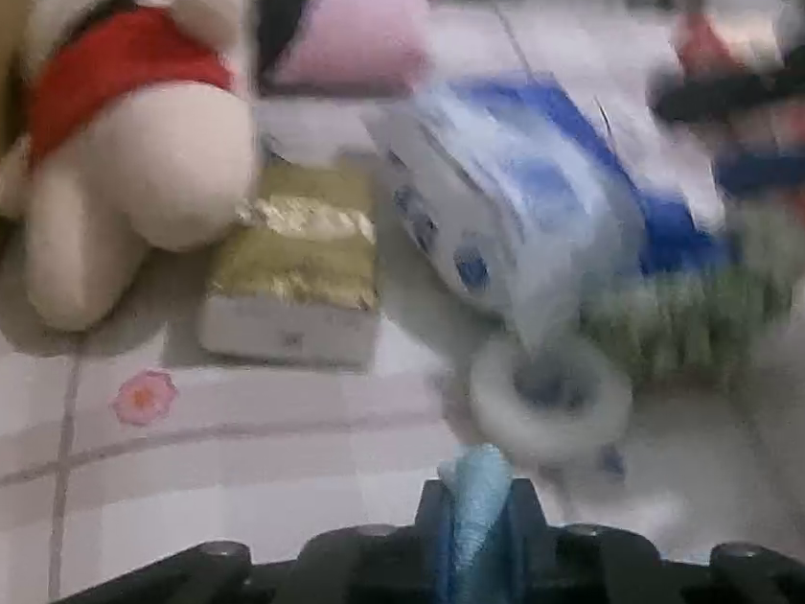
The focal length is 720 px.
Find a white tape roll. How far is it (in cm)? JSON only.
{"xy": [563, 398], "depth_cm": 20.9}
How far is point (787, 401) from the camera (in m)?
0.221
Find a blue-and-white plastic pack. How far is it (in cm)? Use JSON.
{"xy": [517, 176], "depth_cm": 20.2}
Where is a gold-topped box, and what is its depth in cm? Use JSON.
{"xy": [297, 275], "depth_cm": 19.4}
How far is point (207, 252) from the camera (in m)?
0.234
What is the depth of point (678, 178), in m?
0.316
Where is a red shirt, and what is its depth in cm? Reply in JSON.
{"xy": [124, 58], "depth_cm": 18.0}
